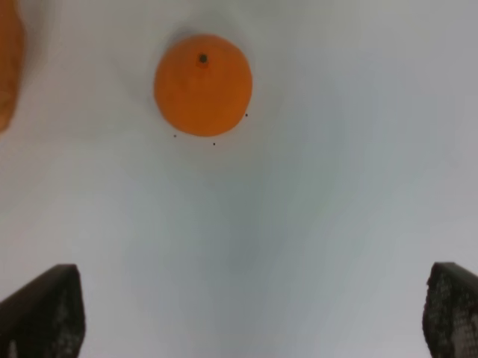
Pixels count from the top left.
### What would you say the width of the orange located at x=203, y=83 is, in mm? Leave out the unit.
80

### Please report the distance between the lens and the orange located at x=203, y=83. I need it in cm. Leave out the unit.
33.2

